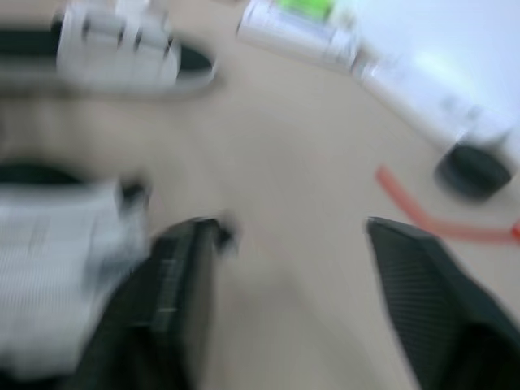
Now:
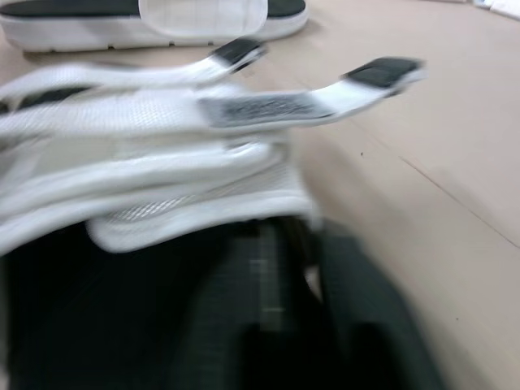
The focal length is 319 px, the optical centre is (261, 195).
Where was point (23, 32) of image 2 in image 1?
out of view
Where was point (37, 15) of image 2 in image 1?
out of view
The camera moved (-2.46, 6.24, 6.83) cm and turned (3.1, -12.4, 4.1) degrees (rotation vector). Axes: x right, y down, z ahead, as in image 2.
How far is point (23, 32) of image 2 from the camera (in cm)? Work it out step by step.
Same point in image 1: out of view, so can't triangulate
Estimated depth ≈ 23.9 cm
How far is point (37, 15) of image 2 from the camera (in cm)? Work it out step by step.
Same point in image 1: out of view, so can't triangulate
Estimated depth ≈ 23.8 cm
